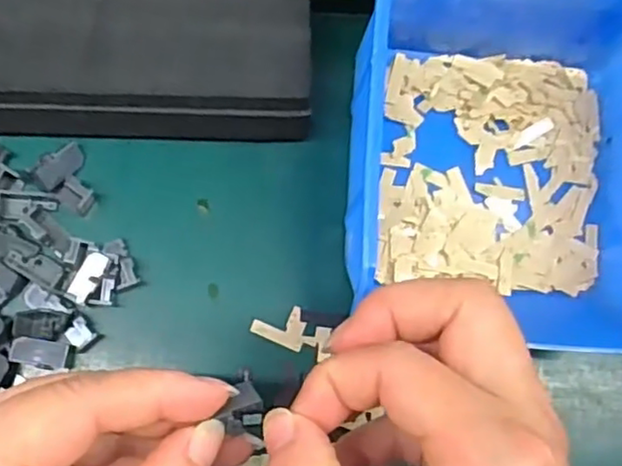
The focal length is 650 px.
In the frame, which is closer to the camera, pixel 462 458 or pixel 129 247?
pixel 462 458

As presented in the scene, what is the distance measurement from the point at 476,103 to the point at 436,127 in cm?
1.9

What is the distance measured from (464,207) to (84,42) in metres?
0.16

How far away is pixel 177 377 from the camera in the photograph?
16.7cm

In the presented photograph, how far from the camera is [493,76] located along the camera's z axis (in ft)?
0.94

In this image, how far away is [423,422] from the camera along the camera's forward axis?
0.524ft

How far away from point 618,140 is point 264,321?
163mm

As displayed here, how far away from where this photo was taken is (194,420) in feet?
0.56

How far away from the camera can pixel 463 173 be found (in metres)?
0.28

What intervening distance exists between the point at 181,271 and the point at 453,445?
143 millimetres

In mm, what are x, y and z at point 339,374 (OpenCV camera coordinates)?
(8, 39, 175)

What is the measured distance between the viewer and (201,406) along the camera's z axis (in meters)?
0.17

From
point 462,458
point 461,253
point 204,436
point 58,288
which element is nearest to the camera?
point 462,458

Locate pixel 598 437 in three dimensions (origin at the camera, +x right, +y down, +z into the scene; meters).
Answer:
(0.120, 0.087, 0.273)

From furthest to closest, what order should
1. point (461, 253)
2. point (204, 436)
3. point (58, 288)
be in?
point (461, 253)
point (58, 288)
point (204, 436)

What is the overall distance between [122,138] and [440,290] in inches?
5.81

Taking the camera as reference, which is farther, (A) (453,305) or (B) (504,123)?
(B) (504,123)

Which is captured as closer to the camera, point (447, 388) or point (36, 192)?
point (447, 388)

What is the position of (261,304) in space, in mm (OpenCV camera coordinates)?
(-20, 30, 262)

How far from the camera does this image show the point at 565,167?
0.948 feet

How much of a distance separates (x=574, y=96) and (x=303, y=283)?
14.2 centimetres

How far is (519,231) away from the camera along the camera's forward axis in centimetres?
28.0

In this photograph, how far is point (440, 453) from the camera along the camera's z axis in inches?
6.13
